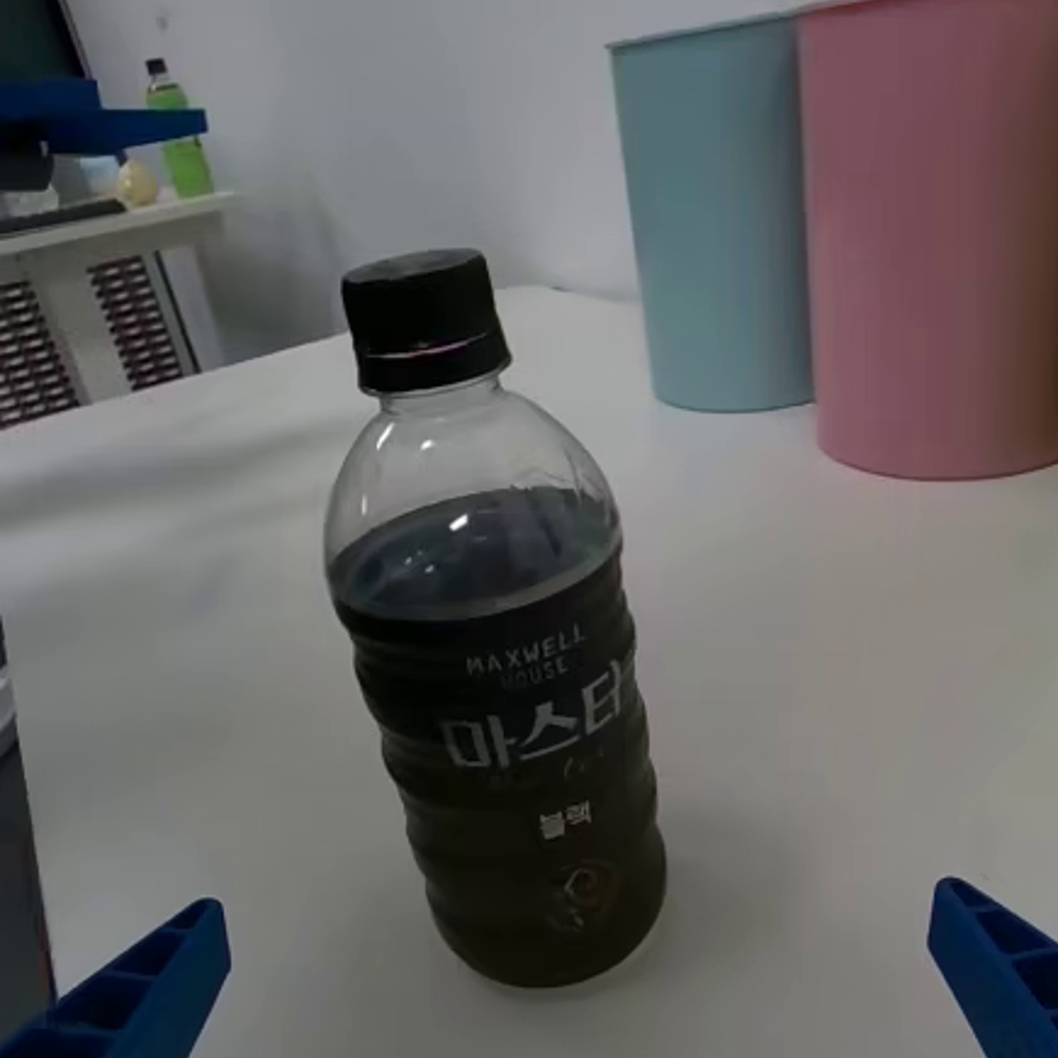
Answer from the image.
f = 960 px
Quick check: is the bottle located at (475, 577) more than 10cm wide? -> No
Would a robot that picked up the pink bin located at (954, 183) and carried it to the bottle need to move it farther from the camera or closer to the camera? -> Closer
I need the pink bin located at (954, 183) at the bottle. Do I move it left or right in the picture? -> Left
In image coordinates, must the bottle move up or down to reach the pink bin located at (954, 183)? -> Up
